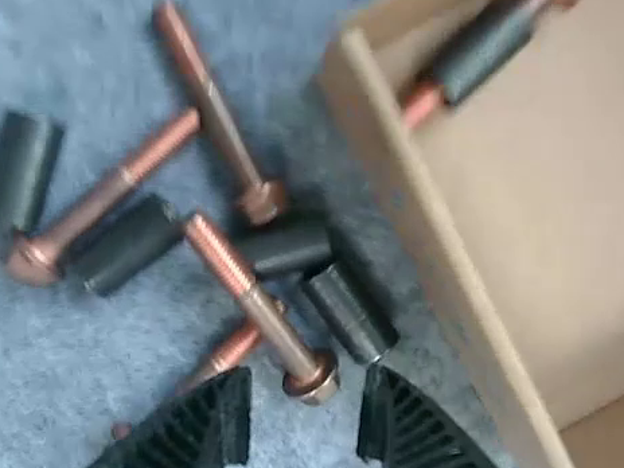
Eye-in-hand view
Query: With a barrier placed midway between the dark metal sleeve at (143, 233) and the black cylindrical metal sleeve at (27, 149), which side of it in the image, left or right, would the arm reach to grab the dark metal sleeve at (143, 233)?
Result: Right.
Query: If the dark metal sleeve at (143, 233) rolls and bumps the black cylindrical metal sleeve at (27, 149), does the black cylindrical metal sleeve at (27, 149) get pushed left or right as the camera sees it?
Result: Left.
